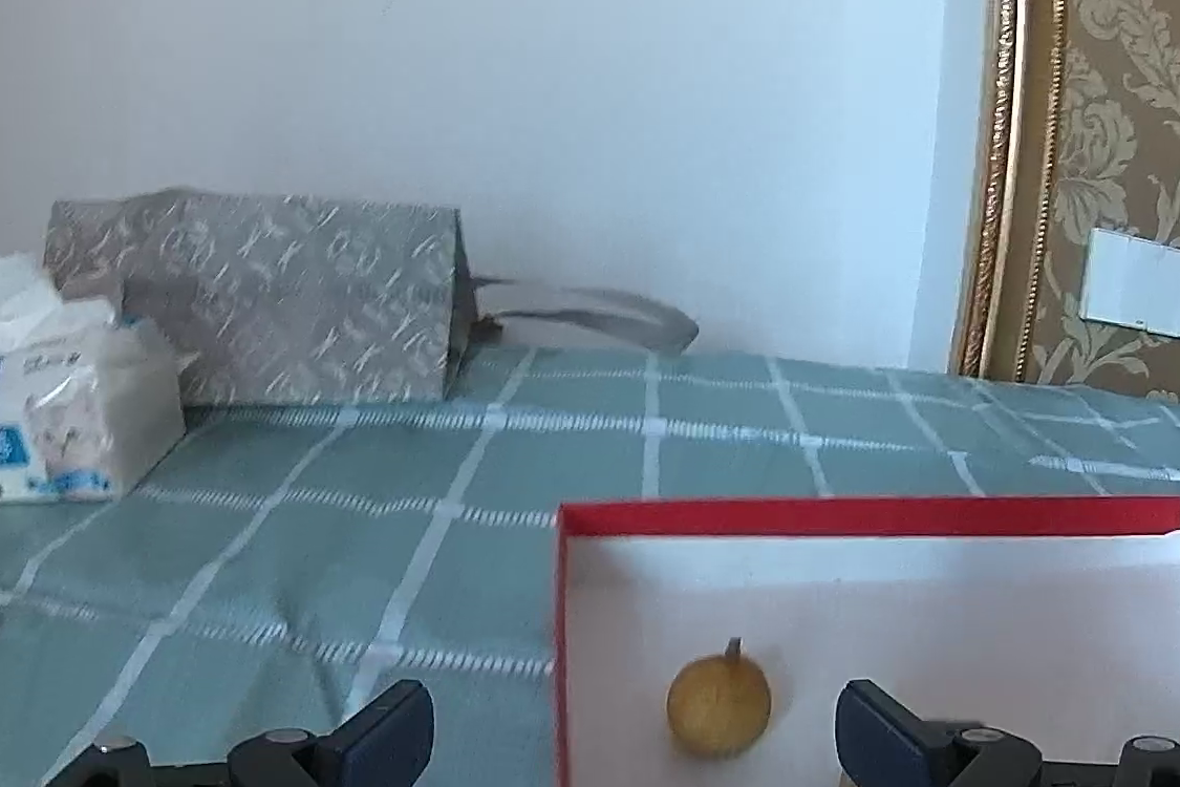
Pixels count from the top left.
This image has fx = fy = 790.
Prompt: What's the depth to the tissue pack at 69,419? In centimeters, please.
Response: 31.0 cm.

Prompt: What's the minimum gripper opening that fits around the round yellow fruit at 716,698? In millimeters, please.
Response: 30 mm.

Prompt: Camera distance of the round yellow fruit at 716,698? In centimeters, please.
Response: 21.2 cm.

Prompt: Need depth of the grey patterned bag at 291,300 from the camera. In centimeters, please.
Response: 42.9 cm.

